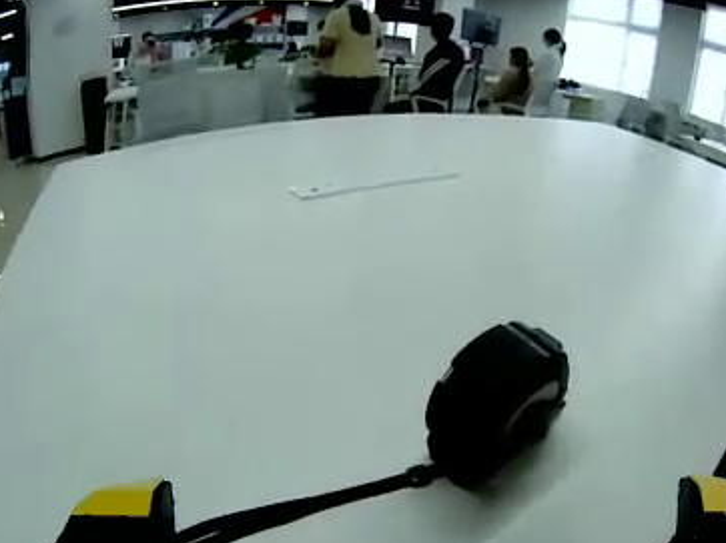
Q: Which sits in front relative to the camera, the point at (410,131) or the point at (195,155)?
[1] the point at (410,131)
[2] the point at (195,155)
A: [2] the point at (195,155)
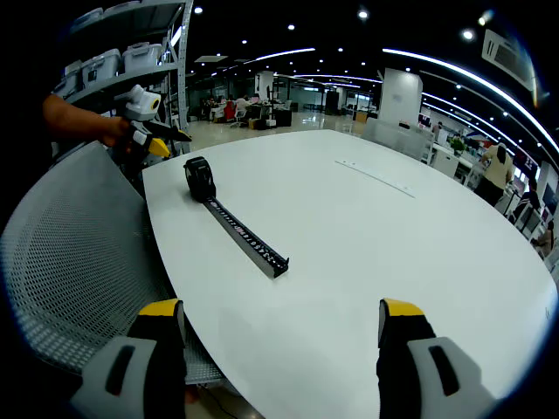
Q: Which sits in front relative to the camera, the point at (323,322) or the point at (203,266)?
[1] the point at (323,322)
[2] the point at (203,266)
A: [1] the point at (323,322)
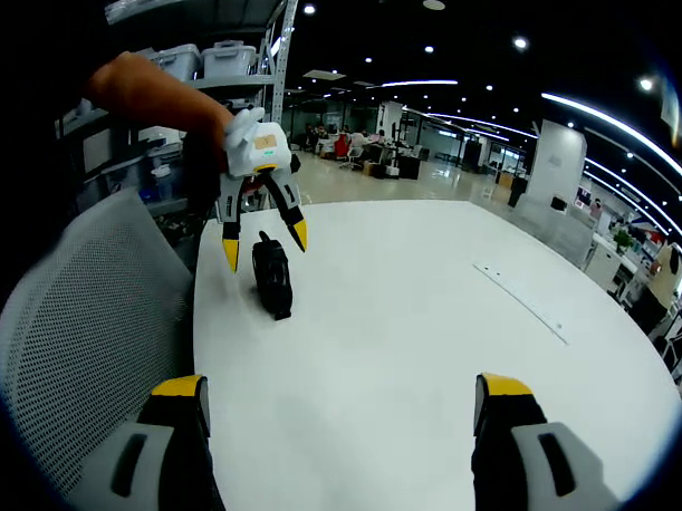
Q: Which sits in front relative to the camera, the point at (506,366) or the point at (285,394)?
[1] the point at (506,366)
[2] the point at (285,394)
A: [2] the point at (285,394)
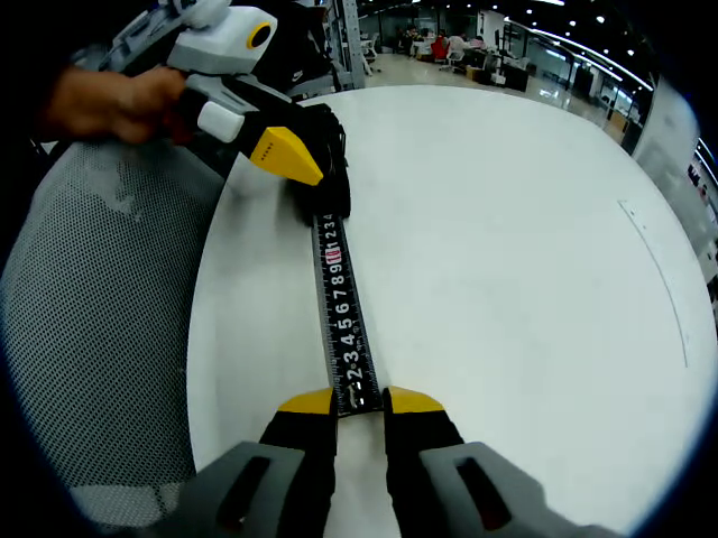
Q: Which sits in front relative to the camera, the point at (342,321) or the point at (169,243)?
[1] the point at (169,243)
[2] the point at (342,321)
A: [2] the point at (342,321)
